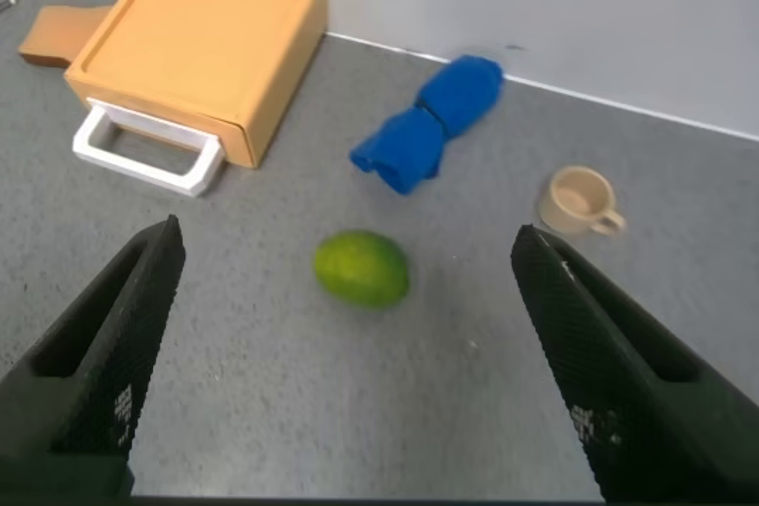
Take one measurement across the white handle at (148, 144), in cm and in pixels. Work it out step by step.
True size ≈ 6.2 cm
Edges: (139, 177), (157, 118)
Apparent size = √((157 - 139)² + (177 - 118)²) = 62 px
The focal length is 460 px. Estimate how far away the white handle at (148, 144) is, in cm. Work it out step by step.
Distance from the camera = focal length × true size / apparent size = 460 × 6.2 / 62 = 46.0 cm
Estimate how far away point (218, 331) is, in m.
0.42
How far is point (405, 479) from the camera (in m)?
0.36
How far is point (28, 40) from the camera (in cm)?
53.8
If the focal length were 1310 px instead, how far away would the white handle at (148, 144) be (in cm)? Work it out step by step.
Distance from the camera = focal length × true size / apparent size = 1310 × 6.2 / 62 = 131.0 cm
